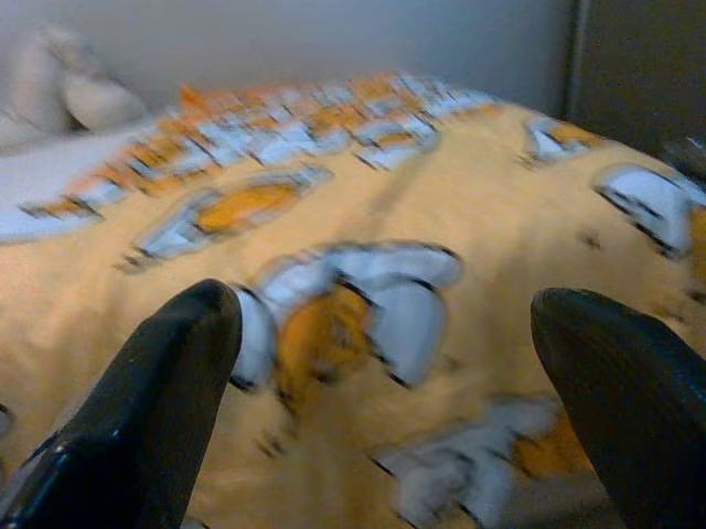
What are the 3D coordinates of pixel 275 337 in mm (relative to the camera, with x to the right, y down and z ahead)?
(-78, 78, 456)

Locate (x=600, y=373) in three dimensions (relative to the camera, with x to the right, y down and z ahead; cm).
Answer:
(4.4, 2.0, 7.8)

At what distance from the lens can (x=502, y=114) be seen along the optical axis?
0.77 meters

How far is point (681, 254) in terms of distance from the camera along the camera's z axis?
0.50 m

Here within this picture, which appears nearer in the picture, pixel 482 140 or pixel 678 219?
pixel 678 219

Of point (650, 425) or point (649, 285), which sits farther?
point (649, 285)

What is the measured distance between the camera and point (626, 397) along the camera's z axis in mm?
72

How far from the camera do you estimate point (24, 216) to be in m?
0.61

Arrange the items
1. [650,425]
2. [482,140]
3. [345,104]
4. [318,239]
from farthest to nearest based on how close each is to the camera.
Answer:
[345,104]
[482,140]
[318,239]
[650,425]

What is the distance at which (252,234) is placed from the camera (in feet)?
1.72

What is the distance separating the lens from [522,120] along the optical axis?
28.62 inches

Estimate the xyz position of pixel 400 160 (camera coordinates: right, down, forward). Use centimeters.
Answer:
(6.9, -14.4, 63.7)

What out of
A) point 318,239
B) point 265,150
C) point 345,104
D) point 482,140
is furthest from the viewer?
point 345,104

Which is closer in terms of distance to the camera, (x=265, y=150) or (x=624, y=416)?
(x=624, y=416)

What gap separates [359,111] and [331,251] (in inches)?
22.47

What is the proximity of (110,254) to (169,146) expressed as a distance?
53.1 centimetres

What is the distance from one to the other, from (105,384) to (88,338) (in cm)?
45.1

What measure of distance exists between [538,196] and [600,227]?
0.243 ft

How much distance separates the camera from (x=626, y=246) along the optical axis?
496 millimetres

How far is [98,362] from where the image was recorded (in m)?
0.45

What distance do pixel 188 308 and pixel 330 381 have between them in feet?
1.35

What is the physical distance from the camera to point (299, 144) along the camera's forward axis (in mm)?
789

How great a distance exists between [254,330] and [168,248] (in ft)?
0.48
